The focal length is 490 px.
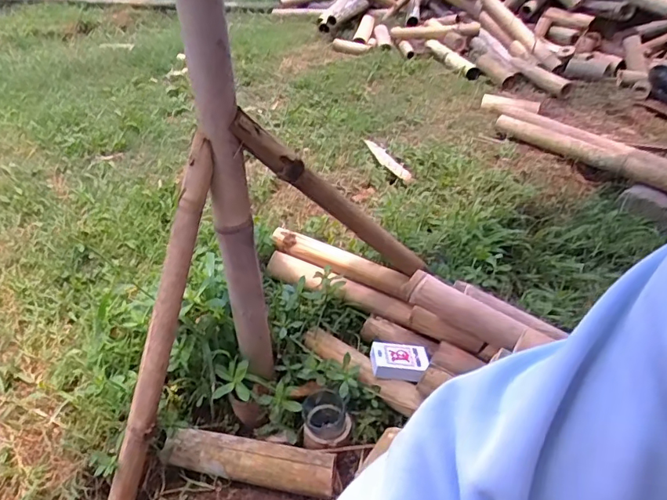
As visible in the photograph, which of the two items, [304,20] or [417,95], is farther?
[304,20]

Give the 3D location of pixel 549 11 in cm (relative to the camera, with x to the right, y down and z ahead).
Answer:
(75.7, -83.9, 179.2)

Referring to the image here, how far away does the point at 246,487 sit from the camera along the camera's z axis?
2.601 feet

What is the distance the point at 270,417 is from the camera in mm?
821

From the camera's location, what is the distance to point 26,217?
3.942 feet

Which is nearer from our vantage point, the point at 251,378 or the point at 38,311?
the point at 251,378

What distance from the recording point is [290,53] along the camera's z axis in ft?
7.50

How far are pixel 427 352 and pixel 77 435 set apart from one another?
2.015 feet

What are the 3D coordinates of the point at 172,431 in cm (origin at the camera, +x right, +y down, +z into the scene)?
(-27.0, 30.3, 80.8)

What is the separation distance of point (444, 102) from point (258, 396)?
130.3cm

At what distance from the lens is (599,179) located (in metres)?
1.41

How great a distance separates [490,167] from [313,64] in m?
1.08

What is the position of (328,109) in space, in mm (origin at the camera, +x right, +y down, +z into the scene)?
(-19, -504, 1773)

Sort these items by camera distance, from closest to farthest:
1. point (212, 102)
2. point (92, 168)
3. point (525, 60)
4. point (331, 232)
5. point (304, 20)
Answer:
point (212, 102) < point (331, 232) < point (92, 168) < point (525, 60) < point (304, 20)

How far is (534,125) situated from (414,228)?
0.62 m

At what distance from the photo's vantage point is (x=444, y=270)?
103.4cm

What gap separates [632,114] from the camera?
1.61m

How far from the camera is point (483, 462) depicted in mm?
269

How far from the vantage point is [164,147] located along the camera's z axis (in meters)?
1.54

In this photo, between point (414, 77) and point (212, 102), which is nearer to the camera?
point (212, 102)

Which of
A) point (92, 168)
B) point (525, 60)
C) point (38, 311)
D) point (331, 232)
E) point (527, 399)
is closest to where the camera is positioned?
point (527, 399)

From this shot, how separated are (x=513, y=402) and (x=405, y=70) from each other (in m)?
1.91

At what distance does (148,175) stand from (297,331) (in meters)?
0.75
